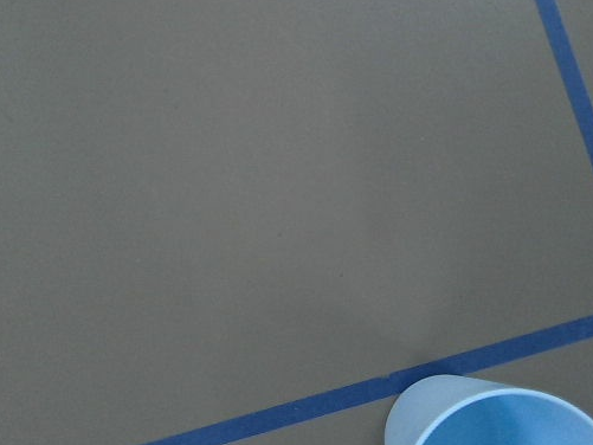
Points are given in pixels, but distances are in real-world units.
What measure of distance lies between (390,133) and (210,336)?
13.3cm

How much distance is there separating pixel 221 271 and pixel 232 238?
1.7 centimetres

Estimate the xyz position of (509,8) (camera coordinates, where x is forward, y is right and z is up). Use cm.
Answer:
(27.8, 10.9, 11.0)

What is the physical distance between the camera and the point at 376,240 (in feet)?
0.884

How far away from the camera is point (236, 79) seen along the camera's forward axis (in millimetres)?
274

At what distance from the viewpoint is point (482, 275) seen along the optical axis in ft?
0.881

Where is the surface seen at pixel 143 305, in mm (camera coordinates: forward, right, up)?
(266, -73, -40)

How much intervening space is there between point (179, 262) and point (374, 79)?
0.436 ft

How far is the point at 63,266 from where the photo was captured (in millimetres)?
267

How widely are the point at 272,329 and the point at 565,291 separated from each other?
0.143m

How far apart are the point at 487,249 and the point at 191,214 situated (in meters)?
0.146

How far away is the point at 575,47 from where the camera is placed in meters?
0.277

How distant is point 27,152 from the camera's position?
0.888 feet

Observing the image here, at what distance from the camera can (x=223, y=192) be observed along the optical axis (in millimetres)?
270

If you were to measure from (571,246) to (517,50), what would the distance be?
0.102 m

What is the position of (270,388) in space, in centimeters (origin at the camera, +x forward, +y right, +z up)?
(26.4, -1.2, -7.9)

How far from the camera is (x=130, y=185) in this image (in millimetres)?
270

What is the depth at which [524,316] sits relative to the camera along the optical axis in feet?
0.877
